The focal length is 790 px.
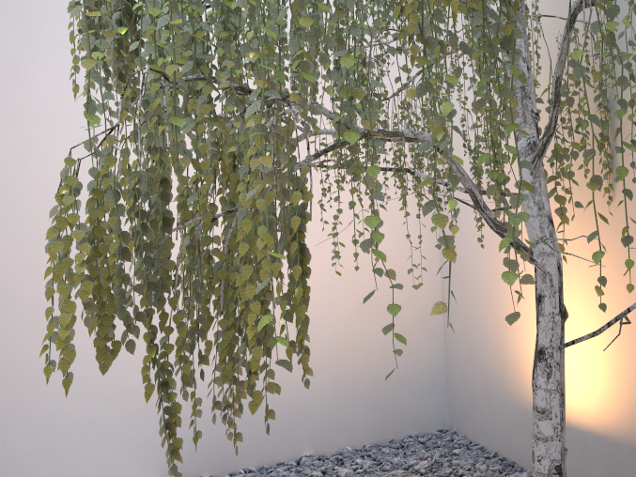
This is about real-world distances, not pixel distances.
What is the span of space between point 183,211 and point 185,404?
279 cm

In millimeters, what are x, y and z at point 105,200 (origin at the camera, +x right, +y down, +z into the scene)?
(-341, -64, 1544)

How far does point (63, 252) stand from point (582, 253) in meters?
1.99

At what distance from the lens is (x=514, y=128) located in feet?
4.96

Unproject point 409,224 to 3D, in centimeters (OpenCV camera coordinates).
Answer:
(50, -8, 457)

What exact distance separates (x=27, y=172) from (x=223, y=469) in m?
1.68

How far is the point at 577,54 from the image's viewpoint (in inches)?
49.8

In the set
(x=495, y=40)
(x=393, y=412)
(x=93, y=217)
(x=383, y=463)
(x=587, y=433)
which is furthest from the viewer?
(x=393, y=412)

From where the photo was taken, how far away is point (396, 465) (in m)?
4.02

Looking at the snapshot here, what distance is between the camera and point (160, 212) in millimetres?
1466

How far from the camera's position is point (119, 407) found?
4280 millimetres

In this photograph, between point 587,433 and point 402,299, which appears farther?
point 402,299

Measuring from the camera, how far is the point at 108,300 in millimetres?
1583

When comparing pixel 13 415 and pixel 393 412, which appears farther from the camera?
pixel 393 412

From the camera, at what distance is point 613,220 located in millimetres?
2727

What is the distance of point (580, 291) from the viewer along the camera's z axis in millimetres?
3000

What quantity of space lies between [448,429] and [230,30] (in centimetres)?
318

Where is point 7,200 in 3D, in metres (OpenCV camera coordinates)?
(-1.32, -0.17, 4.22)

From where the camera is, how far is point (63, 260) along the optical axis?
154 centimetres

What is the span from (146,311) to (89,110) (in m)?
0.39

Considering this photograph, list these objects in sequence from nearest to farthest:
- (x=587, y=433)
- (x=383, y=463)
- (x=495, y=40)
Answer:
(x=495, y=40), (x=587, y=433), (x=383, y=463)

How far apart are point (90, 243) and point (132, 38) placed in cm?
86

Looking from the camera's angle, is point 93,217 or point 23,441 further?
point 23,441
